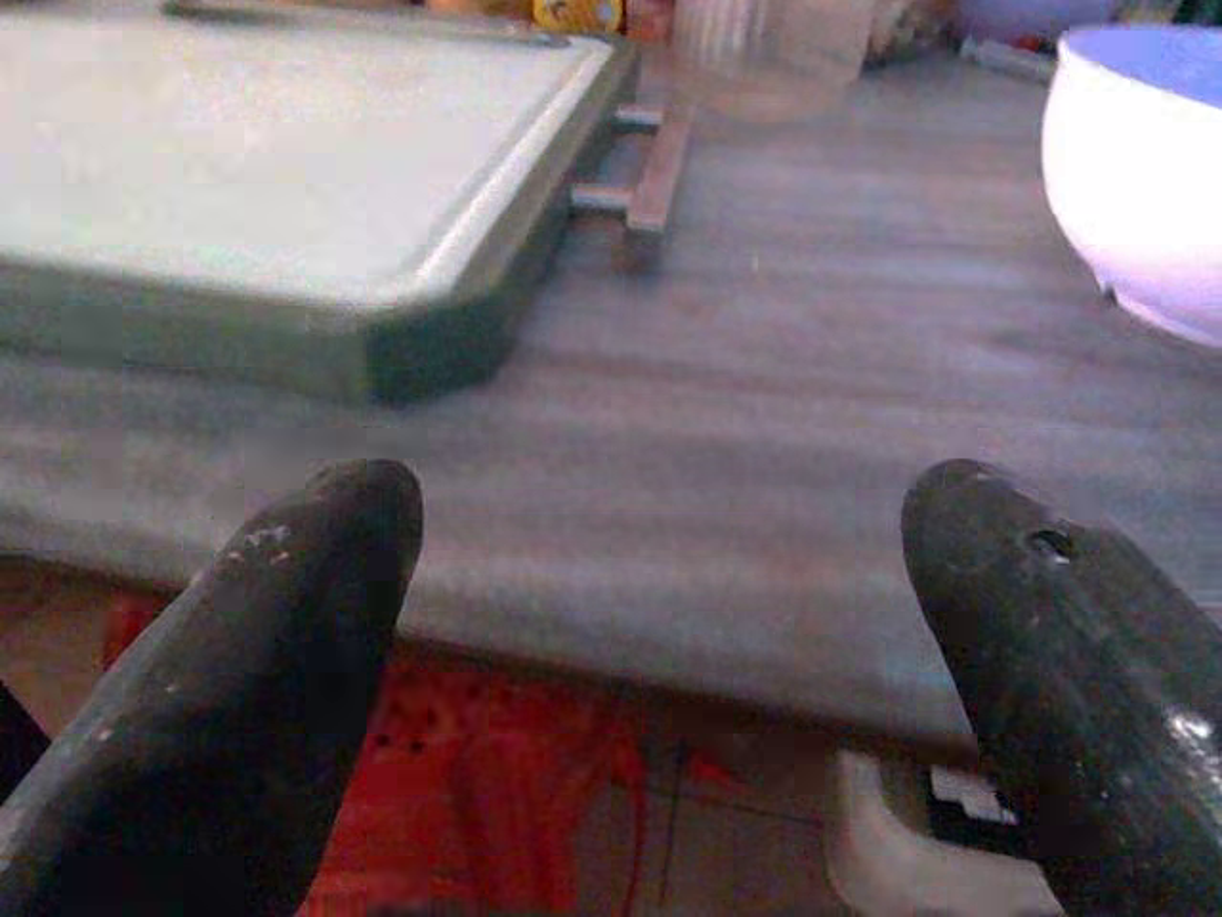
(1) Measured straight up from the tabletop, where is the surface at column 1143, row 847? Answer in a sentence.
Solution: It's 5.2 cm up.
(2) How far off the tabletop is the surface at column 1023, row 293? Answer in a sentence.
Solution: It's 0.0 cm up.
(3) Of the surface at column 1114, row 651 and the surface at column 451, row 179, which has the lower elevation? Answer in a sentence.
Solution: It's the surface at column 451, row 179.
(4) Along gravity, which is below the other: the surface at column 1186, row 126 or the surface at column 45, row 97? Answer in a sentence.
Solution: It's the surface at column 45, row 97.
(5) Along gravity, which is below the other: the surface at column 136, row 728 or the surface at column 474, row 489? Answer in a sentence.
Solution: The surface at column 474, row 489 is lower.
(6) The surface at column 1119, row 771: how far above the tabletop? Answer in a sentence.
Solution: It's 5.4 cm up.
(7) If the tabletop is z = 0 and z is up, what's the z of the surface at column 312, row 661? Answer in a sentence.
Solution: Its height is 4.8 cm.
